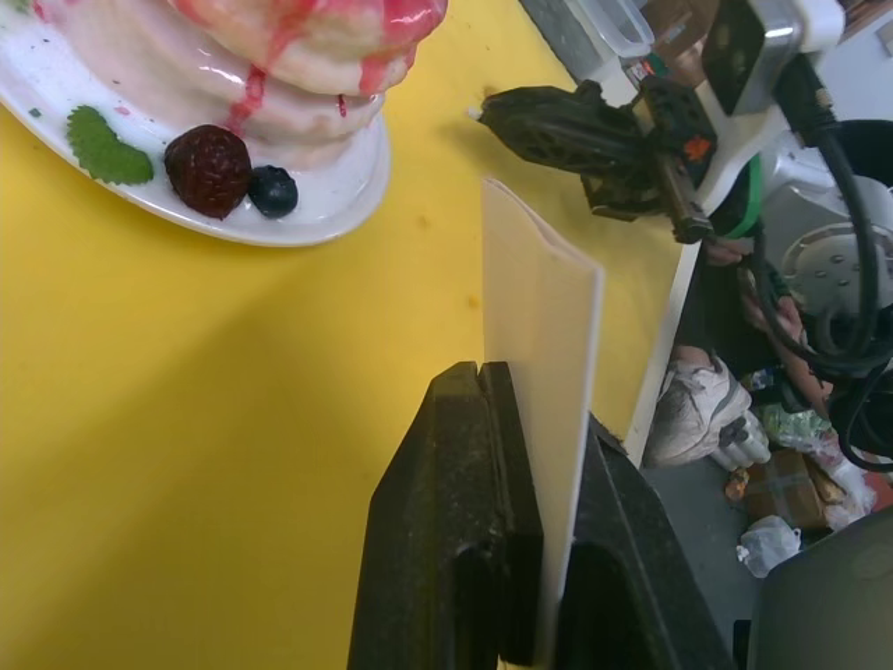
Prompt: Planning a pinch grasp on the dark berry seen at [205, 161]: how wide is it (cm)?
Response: 1.7 cm or so.

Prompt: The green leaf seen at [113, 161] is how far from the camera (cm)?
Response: 11.0 cm, roughly.

